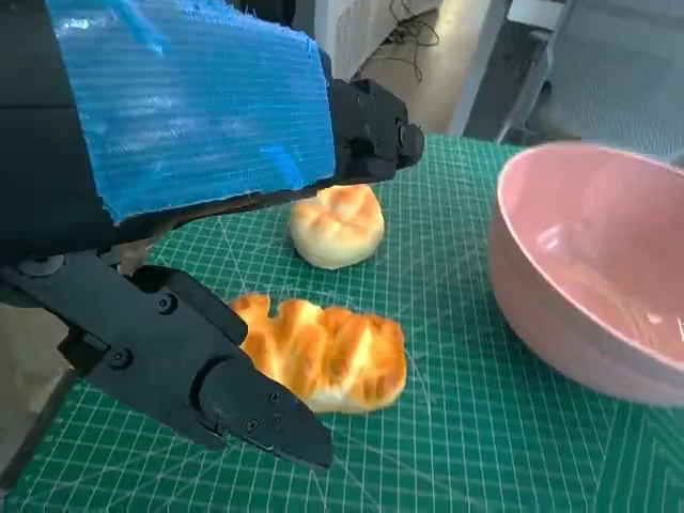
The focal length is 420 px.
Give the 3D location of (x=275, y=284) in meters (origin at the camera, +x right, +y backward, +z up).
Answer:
(-0.048, -0.308, -0.019)

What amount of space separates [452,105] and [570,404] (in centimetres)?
204.1

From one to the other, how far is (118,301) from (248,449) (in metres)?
0.183

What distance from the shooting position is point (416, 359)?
27.9cm

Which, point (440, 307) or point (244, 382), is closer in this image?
point (244, 382)

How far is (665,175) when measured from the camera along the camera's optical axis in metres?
0.314

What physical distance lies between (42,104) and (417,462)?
24.0 centimetres

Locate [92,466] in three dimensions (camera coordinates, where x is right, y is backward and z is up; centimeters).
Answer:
(-12.8, -21.4, -10.7)

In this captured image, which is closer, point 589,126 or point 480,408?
point 480,408

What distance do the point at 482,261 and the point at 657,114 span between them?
95.0cm

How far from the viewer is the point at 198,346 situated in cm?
8.5

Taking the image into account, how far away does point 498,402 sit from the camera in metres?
0.265

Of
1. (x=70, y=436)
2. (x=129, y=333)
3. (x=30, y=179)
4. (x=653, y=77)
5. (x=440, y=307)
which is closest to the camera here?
(x=30, y=179)

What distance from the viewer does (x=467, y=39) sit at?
8.921ft

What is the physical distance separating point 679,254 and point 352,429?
0.281 meters

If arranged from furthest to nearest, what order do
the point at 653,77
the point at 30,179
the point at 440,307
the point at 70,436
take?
the point at 653,77
the point at 440,307
the point at 70,436
the point at 30,179

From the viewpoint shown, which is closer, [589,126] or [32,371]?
[32,371]

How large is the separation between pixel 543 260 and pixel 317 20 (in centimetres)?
147.7

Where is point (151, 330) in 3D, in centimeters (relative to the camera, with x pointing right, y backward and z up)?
(-3.5, -7.8, -1.3)

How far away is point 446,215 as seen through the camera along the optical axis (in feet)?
1.266

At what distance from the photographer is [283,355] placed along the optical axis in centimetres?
22.7

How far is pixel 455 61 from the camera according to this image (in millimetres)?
2459

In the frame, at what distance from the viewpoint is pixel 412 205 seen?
0.390 metres
